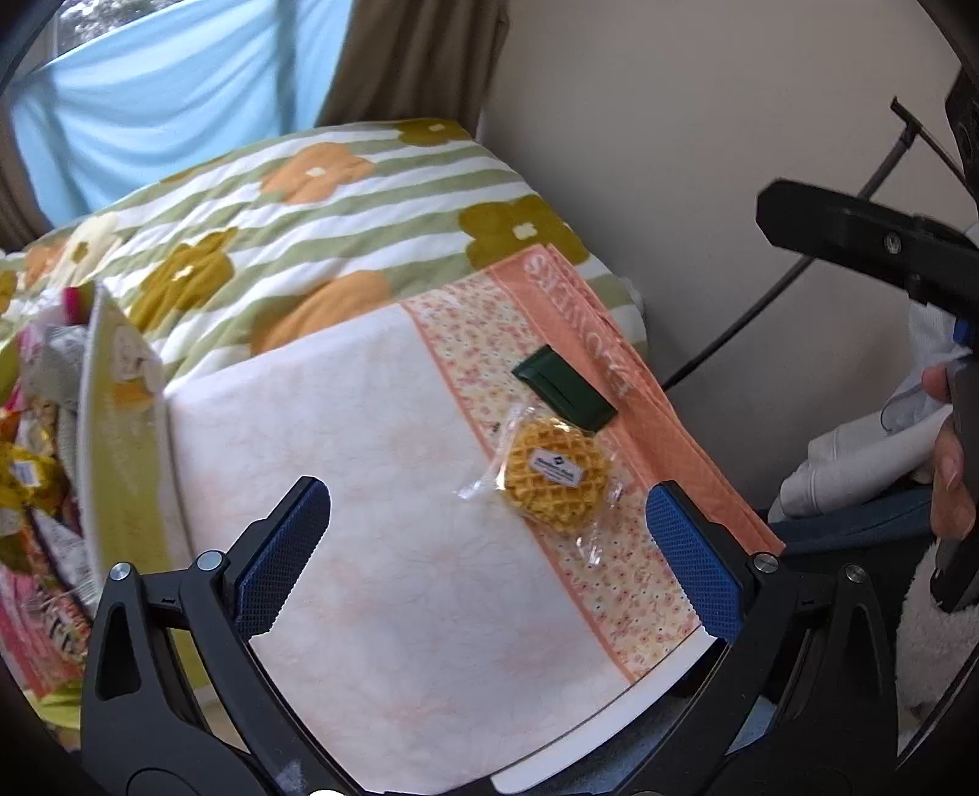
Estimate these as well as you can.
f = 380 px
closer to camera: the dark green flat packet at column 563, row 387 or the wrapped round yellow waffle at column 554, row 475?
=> the wrapped round yellow waffle
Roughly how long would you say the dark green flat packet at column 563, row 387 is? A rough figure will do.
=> 10 cm
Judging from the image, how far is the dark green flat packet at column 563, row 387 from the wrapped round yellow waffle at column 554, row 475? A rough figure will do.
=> 9 cm
